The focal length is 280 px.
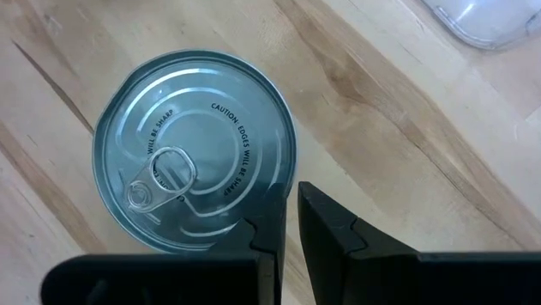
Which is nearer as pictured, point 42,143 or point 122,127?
point 122,127

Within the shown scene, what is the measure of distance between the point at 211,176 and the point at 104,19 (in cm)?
11.0

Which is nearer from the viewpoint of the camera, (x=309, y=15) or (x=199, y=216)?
(x=199, y=216)

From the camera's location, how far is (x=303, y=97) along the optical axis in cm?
14.8

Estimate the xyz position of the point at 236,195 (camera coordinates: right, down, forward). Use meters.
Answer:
(-0.016, 0.019, 0.127)

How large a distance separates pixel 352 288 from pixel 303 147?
9.6 cm

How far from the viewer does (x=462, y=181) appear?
0.14m

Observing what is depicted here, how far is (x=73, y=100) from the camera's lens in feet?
0.50

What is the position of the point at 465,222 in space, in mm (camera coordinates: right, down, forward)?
(101, 36, 143)

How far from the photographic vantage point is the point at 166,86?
0.13 m

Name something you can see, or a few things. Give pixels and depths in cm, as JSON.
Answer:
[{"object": "silver can", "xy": [194, 152], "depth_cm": 12.8}]

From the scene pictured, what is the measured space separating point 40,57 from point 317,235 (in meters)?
0.18

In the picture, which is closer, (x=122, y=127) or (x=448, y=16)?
(x=122, y=127)

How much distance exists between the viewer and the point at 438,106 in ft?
0.48

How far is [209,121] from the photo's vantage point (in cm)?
12.6

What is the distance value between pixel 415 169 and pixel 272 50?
98 millimetres

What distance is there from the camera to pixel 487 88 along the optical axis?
14.5cm

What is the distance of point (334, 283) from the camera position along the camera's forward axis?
0.219 ft
